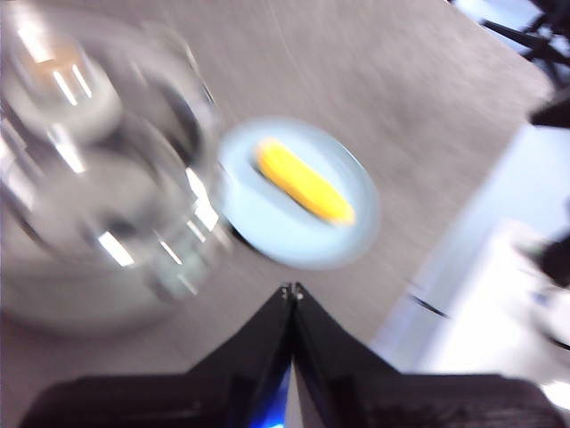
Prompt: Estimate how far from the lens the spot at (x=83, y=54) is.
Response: 0.295 m

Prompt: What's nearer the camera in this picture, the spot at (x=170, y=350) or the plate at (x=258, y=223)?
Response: The spot at (x=170, y=350)

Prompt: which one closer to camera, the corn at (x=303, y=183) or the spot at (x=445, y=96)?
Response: The corn at (x=303, y=183)

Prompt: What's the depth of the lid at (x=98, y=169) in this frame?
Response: 0.439 m

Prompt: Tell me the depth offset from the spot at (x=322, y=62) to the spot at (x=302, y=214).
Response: -0.160 m

